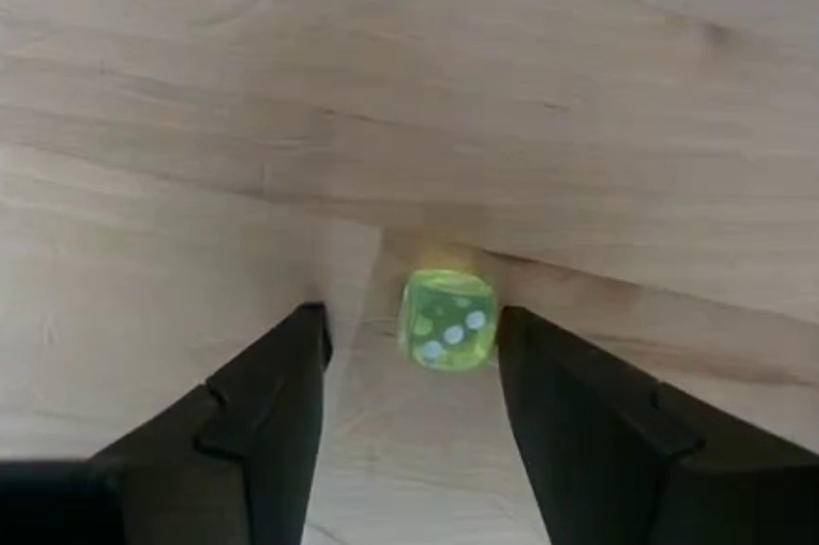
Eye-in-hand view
Input: the small green die at 448,317 relative to the jaws, all three axes please
Tell me briefly.
Output: It's 0.3 centimeters to the right, 0.9 centimeters up and 0.9 centimeters back.
